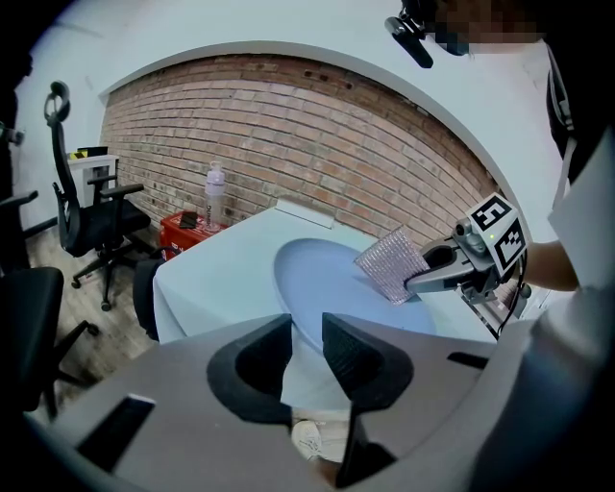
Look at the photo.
* **depth of point [321, 294] (centimetres):** 20.2
* **point [193, 307] depth (from camera) (centimetres):** 11.5
* **distance from camera to point [298, 152] (centimetres):** 59.4
* **3D distance between point [401, 138] and point [211, 209] (centimetres):** 94.9
* **point [375, 219] range from camera (centimetres):** 69.3
* **point [401, 138] distance from lens (centimetres):** 53.2
* **Euclidean distance point [193, 307] to point [321, 294] (centimetres):** 15.9
